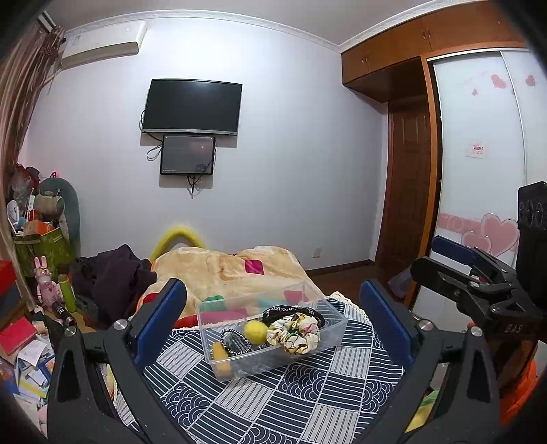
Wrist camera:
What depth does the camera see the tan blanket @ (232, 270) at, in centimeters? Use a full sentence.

The camera is separated from the tan blanket @ (232, 270) by 84 centimeters.

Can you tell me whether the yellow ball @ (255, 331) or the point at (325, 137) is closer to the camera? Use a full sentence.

In the comparison between the yellow ball @ (255, 331) and the point at (325, 137), the closer to the camera is the yellow ball @ (255, 331).

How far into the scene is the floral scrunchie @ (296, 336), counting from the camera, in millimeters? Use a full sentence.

Along the camera's viewing axis, the floral scrunchie @ (296, 336) is 284 millimeters out.

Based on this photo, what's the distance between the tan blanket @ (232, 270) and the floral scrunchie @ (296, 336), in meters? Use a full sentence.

The 3D distance between the tan blanket @ (232, 270) and the floral scrunchie @ (296, 336) comes to 0.59 meters.

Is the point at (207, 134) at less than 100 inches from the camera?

Yes

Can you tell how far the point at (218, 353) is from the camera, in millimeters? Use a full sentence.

From the lens, the point at (218, 353) is about 295 millimeters away.

